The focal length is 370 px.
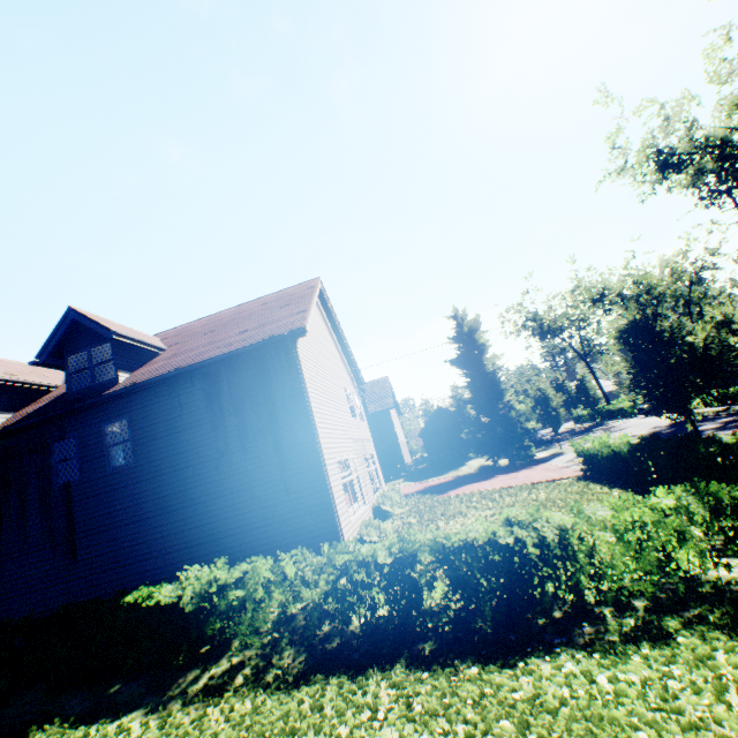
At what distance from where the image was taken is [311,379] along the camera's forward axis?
1238 cm

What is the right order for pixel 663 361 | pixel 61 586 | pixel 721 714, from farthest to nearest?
pixel 663 361, pixel 61 586, pixel 721 714

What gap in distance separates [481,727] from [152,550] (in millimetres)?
10917

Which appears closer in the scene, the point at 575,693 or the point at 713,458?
the point at 575,693

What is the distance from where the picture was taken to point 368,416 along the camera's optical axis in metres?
38.6

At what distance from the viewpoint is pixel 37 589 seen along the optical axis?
11703 mm

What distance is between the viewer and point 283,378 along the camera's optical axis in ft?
38.4

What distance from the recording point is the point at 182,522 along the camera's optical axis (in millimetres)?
11344

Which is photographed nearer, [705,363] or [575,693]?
[575,693]

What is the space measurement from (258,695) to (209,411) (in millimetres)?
8181

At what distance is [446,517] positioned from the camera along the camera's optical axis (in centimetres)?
1345

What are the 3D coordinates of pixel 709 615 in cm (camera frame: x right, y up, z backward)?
(486, -351, -526)

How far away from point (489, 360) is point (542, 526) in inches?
1092

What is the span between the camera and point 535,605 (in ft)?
19.4

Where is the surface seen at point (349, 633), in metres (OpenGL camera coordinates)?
(-0.34, -4.72, -6.58)

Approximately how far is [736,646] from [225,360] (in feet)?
40.1

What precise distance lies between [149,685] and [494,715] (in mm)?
5884

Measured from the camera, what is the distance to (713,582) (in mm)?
5863

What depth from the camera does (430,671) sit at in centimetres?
499

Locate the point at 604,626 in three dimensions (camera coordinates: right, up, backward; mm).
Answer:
(3410, -3727, -5336)

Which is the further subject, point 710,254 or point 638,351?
point 710,254

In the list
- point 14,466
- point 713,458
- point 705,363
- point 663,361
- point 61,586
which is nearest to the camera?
point 713,458

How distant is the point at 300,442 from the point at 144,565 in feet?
20.0
